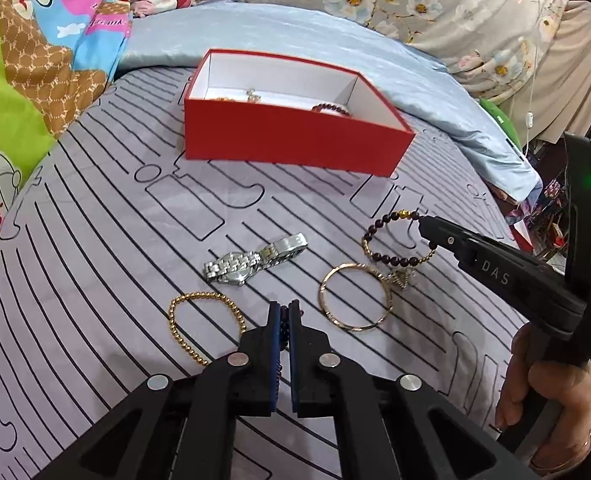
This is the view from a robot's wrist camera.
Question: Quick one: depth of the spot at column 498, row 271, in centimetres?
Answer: 9.9 centimetres, roughly.

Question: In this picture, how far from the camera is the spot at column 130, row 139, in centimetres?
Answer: Somewhere near 22.5 centimetres.

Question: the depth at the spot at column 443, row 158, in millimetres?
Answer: It's 374 millimetres away.

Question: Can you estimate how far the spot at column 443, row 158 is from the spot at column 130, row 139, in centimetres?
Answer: Approximately 45.3 centimetres.

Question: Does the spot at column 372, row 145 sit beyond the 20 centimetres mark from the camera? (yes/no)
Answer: yes

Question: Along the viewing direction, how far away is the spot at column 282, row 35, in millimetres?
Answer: 495 millimetres or so.

